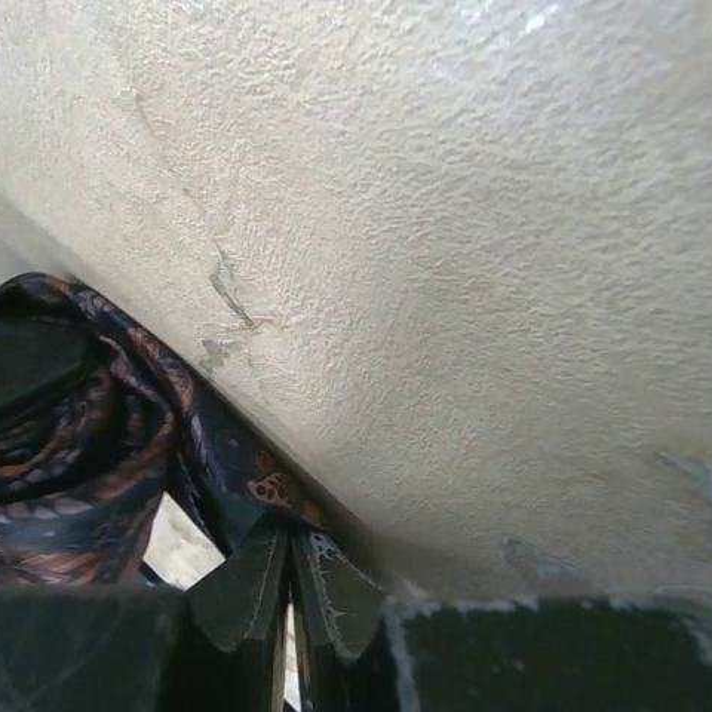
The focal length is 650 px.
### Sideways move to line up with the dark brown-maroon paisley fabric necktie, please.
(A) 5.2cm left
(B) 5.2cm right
A

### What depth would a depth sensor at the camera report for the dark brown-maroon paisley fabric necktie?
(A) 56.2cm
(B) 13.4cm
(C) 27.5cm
B

